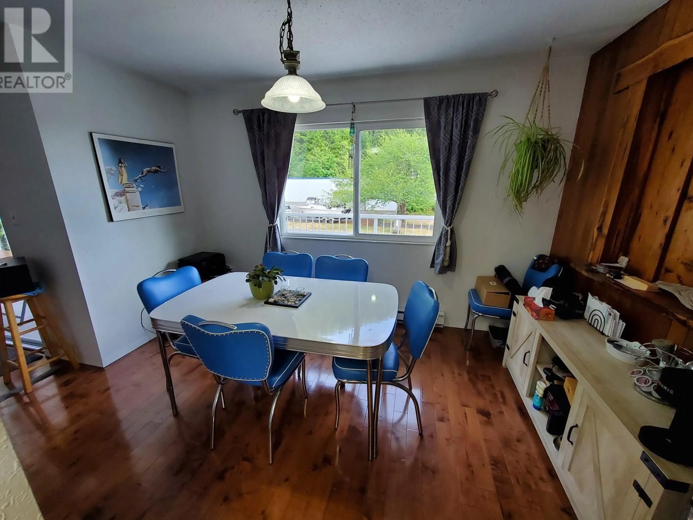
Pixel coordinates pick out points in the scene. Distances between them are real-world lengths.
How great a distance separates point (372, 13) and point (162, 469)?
2.89 meters

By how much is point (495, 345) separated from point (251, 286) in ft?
7.40

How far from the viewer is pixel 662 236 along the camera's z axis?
1526 millimetres

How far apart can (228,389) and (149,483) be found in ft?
2.26

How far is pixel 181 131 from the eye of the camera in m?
3.02

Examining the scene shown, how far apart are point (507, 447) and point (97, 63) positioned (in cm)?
397

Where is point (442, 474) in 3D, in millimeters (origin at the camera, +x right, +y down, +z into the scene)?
(509, 1149, 1463)

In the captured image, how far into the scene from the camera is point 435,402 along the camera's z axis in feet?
6.40

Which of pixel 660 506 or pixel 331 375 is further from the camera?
pixel 331 375

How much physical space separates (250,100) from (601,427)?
366 cm

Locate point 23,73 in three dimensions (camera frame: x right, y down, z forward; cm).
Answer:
(-210, -121, 177)

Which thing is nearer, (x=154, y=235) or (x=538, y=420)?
(x=538, y=420)

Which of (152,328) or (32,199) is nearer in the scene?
(32,199)

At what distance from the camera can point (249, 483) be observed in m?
1.42

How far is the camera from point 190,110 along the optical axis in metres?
3.11

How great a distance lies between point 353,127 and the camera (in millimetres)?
2729

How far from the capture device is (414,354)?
1.53m

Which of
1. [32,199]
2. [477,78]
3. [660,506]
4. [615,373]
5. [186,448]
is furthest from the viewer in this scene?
[477,78]

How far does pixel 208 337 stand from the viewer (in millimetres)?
1268

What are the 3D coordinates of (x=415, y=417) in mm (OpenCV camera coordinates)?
(455, 1055, 1833)

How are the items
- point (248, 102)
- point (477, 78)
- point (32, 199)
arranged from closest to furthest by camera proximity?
point (32, 199) < point (477, 78) < point (248, 102)

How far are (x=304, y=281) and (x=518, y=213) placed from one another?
2.07 m

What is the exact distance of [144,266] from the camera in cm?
265
